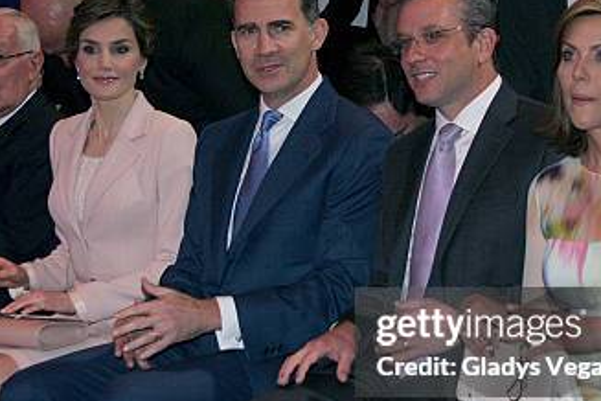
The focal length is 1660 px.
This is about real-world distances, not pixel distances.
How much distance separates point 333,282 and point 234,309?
0.74 feet

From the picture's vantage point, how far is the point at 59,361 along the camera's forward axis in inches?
153

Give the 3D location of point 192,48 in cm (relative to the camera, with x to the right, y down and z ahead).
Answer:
(-35, -50, 544)

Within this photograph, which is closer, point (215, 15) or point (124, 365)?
point (124, 365)

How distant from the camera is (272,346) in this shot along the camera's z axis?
11.9 ft

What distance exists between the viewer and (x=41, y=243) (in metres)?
4.36

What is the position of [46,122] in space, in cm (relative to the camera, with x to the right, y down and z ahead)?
(-69, -21, 448)

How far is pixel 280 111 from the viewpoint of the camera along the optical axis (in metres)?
3.88

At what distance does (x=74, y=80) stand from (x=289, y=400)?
265 centimetres

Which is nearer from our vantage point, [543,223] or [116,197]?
[543,223]

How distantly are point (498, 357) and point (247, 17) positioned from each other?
1168mm

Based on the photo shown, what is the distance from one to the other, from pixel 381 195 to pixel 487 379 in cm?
67

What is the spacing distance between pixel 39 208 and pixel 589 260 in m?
1.72

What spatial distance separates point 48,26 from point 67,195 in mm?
1378

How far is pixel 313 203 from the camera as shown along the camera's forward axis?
3.73m

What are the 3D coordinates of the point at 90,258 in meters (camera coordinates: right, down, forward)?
(-0.53, 0.15, 4.17)

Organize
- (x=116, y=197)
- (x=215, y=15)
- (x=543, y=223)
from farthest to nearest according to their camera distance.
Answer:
(x=215, y=15)
(x=116, y=197)
(x=543, y=223)

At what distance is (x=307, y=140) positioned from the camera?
12.4 feet

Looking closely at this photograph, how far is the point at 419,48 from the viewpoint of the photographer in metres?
3.60

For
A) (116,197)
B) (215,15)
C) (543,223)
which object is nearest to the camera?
(543,223)

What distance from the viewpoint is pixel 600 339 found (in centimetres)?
305

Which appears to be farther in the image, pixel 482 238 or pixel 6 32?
pixel 6 32

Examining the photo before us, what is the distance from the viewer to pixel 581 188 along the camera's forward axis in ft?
10.8
